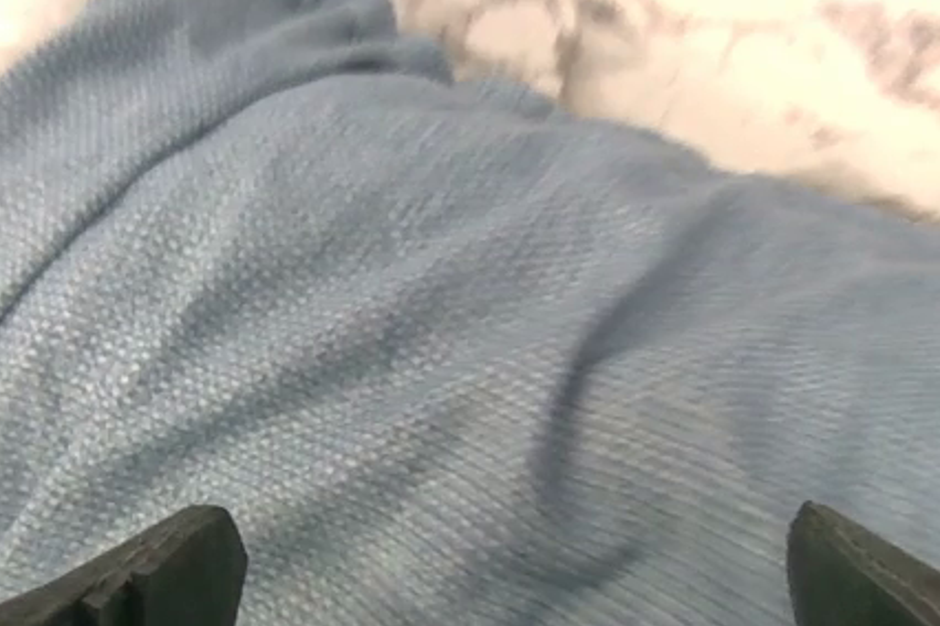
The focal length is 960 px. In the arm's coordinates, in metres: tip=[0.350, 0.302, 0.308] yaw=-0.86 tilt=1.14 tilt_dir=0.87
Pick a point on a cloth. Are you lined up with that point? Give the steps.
Cloth: at (268, 278)
Where the gripper would land, going straight down: (599, 549)
Error right in the picture ≈ -0.063 m
Error up in the picture ≈ 0.057 m
Picture right, in the arm's axes = (cos(yaw), sin(yaw)) = (cos(-0.86), sin(-0.86)) = (0.652, -0.758)
Picture up, in the arm's axes = (-sin(yaw), cos(yaw)) = (0.758, 0.652)
Move = error right × picture right + error up × picture up = -0.063 × (0.652, -0.758) + 0.057 × (0.758, 0.652) = (0.002, 0.085) m
Goal = tip + move = (0.350, 0.302) + (0.002, 0.085) = (0.352, 0.387) m
Length of the move = √(0.002² + 0.085²) = 0.085 m
Lined up (within 0.02 m)? 0.085 ≥ 0.02, so no
